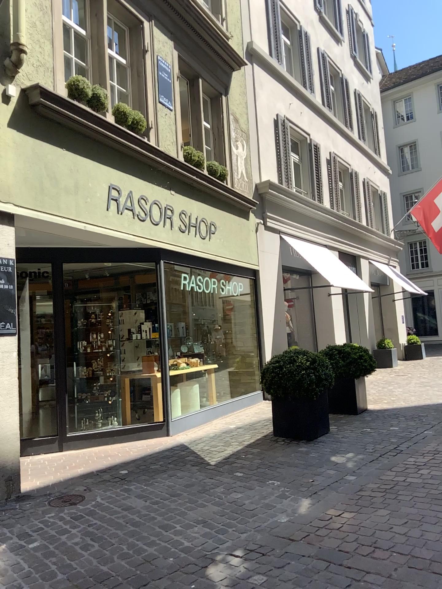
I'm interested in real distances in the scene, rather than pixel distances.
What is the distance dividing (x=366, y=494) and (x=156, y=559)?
1.64 meters

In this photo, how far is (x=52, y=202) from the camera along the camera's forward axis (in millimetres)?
4625

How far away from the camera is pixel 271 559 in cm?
279

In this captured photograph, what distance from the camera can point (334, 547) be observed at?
284 centimetres

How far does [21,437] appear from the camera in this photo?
4496 millimetres

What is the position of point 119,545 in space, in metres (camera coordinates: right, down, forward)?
(-0.64, 1.59, 3.09)

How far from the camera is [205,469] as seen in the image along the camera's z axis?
4.55 meters

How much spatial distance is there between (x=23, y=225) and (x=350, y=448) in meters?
3.89

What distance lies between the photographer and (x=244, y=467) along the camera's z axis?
4.59m

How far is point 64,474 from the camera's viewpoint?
4496 millimetres

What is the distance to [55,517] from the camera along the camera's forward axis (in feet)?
11.6

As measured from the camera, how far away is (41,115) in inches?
183

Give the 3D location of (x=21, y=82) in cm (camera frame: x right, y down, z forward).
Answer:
(-190, -199, 464)

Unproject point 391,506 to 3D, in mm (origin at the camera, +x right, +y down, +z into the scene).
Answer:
(1173, 1477, 3393)
